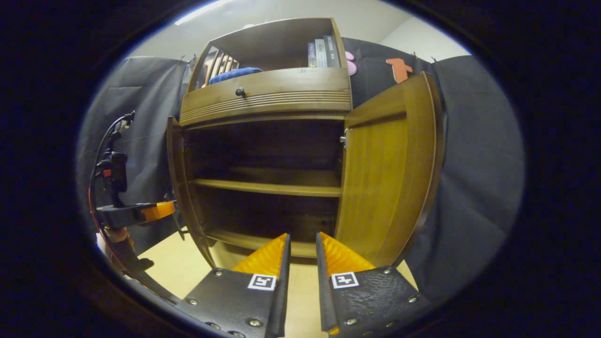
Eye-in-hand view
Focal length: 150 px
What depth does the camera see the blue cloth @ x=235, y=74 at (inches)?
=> approximately 12 in
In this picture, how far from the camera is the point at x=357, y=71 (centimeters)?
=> approximately 60 cm
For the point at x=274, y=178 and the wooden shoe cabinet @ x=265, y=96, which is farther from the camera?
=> the point at x=274, y=178
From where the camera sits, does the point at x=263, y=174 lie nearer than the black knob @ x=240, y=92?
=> no
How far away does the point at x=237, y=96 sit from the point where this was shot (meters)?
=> approximately 0.31 m
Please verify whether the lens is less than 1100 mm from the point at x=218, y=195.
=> yes
